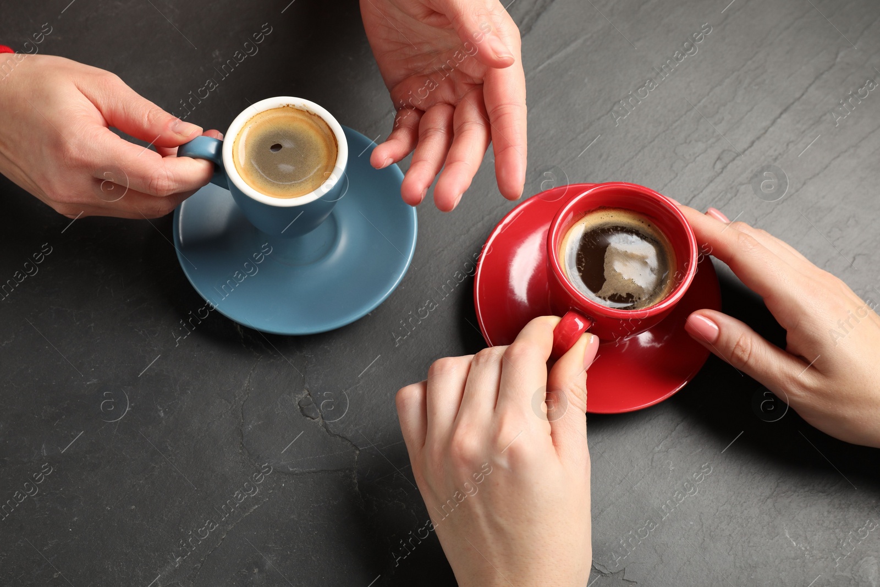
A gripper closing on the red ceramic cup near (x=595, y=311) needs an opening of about 0.070 m.
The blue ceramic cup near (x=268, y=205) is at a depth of 0.355 m.
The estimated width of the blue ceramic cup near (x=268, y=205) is 0.061 m.
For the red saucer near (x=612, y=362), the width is 0.125 m.
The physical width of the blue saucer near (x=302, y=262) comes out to 0.121 m.
